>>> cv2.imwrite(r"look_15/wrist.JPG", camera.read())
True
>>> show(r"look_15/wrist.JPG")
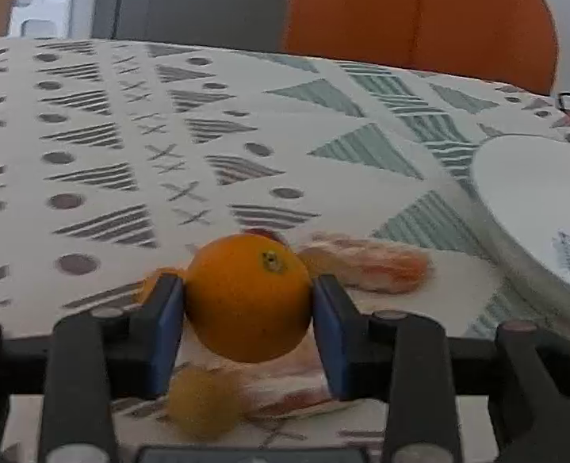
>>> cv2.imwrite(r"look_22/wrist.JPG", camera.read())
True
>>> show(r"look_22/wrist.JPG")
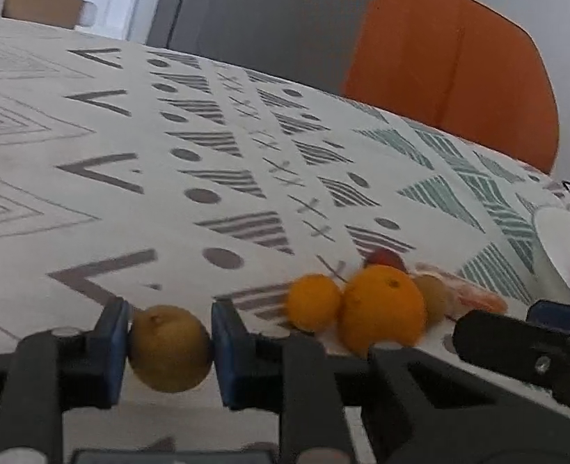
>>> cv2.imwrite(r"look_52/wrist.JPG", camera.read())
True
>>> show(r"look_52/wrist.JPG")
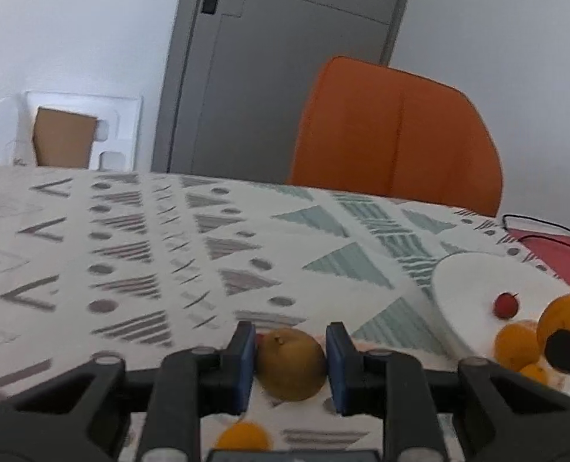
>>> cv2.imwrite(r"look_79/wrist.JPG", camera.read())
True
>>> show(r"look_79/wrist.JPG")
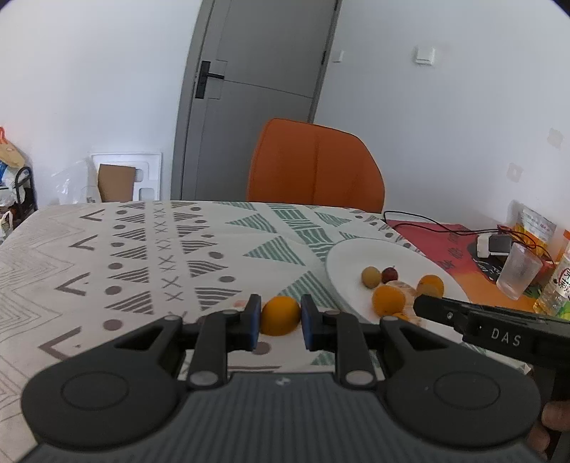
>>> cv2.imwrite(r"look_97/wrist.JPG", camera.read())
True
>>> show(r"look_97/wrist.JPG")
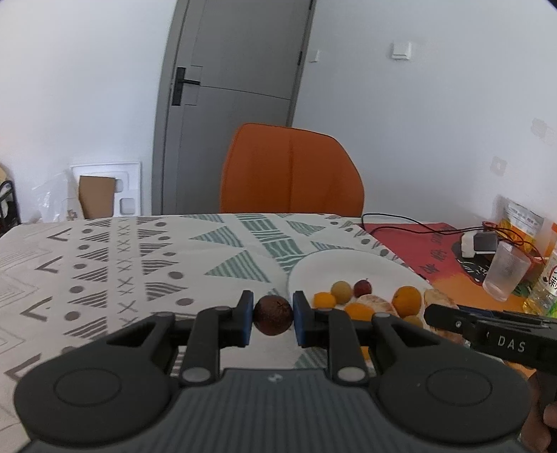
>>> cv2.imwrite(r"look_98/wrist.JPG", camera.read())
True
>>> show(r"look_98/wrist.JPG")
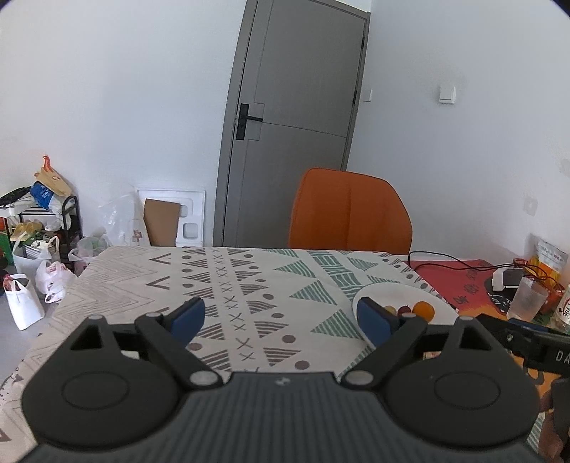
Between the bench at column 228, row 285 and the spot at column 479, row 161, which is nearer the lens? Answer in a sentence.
The bench at column 228, row 285 is nearer.
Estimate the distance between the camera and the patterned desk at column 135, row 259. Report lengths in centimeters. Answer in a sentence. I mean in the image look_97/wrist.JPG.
I'd say 29.7 centimetres.
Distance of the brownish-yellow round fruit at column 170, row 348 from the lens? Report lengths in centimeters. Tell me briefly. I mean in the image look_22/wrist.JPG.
Around 12.4 centimetres.
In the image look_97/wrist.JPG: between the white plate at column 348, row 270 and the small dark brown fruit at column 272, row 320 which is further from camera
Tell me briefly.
the white plate
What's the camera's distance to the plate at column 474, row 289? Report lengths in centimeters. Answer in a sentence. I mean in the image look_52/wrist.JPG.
It's 35.1 centimetres away.
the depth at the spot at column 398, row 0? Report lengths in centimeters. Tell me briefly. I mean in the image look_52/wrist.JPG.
Around 156.6 centimetres.
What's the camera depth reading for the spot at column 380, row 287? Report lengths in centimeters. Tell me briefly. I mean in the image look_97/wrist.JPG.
32.4 centimetres, roughly.
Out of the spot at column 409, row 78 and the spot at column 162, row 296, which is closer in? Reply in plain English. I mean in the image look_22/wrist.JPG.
The spot at column 162, row 296, by the look of it.
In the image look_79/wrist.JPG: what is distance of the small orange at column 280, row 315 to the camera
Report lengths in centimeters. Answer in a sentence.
I'd say 12.7 centimetres.
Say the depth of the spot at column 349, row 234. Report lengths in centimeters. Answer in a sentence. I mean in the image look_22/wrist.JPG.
Its depth is about 29.0 centimetres.
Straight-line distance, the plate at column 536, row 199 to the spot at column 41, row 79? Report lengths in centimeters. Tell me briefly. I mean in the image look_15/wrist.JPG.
Roughly 35.5 centimetres in a straight line.
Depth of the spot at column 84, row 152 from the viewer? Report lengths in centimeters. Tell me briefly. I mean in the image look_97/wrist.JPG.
Roughly 118.4 centimetres from the viewpoint.
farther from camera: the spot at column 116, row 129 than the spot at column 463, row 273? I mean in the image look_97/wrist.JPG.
Yes
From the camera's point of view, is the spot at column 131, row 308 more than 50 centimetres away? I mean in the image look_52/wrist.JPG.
No
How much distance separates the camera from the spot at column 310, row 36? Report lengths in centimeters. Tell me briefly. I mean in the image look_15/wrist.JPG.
Estimated at 68.7 centimetres.
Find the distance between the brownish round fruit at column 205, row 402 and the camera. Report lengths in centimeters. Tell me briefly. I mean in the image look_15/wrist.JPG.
Approximately 19.5 centimetres.
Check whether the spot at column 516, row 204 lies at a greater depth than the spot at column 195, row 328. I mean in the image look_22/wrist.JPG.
Yes
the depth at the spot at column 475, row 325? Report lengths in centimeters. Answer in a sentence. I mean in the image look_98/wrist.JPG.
Its depth is about 7.7 centimetres.
